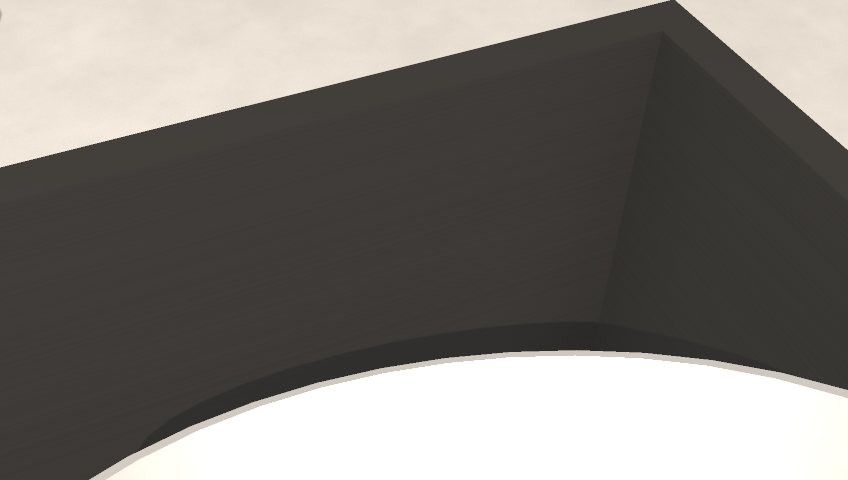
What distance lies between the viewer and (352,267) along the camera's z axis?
0.823ft

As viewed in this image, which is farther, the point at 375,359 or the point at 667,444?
the point at 375,359

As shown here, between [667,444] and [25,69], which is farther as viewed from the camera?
[25,69]

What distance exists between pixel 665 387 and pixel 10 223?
0.440ft

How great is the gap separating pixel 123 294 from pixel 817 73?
41.4 centimetres

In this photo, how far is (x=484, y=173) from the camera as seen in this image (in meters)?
0.25

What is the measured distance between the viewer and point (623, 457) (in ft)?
0.66

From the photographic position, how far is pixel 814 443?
18.0 cm

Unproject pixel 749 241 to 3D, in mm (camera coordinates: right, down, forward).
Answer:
(76, 0, 233)

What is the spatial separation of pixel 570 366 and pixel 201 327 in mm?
91

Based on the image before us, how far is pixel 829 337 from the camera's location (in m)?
0.22

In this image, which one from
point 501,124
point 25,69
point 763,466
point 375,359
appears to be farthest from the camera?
point 25,69

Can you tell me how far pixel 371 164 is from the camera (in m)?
0.23

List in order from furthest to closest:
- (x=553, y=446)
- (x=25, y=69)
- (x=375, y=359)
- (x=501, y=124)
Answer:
(x=25, y=69) > (x=375, y=359) > (x=501, y=124) > (x=553, y=446)

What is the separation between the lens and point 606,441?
20.3 cm

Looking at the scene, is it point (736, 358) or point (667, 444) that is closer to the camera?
point (667, 444)

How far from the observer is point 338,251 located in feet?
0.80

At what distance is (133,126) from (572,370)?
0.33 meters

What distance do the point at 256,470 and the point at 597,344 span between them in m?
0.15

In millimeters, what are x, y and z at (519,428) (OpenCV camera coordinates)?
(20, 39, 208)

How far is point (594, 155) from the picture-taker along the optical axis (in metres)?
0.26

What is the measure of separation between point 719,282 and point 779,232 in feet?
0.10

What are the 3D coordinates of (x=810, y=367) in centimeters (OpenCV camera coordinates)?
(8.7, 2.9, 22.6)
